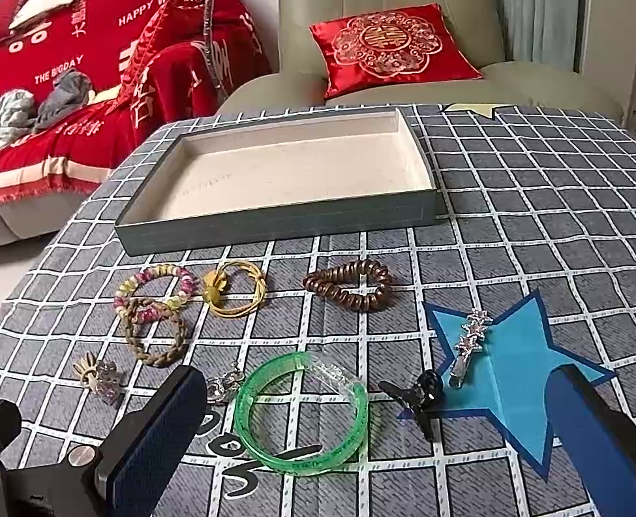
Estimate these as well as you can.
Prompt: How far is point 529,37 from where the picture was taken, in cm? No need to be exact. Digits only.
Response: 108

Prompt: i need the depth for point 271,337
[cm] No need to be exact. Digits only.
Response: 26

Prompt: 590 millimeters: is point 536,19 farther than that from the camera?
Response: Yes.

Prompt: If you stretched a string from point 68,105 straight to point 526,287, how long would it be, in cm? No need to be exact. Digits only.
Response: 169

